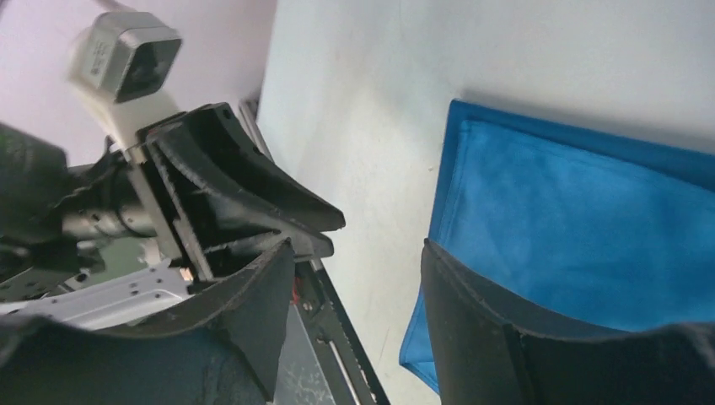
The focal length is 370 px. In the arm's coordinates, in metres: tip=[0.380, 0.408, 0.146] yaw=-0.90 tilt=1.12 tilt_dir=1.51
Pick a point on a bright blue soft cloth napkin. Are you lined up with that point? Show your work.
Bright blue soft cloth napkin: at (574, 211)
Spot straight below the gripper: (532, 203)
Gap right in the picture ≈ 0.024 m
Gap up in the picture ≈ 0.001 m
Picture right, in the arm's axes = (cos(yaw), sin(yaw)) = (cos(-0.90), sin(-0.90)) = (0.622, -0.783)
Picture up, in the arm's axes = (-sin(yaw), cos(yaw)) = (0.783, 0.622)
Move = gap right × picture right + gap up × picture up = 0.024 × (0.622, -0.783) + 0.001 × (0.783, 0.622) = (0.016, -0.018) m
New position = tip + move = (0.380, 0.408) + (0.016, -0.018) = (0.396, 0.390) m
Distance to move = √(0.016² + (-0.018)²) = 0.024 m
Lined up (within 0.02 m)? 0.024 ≥ 0.02, so no
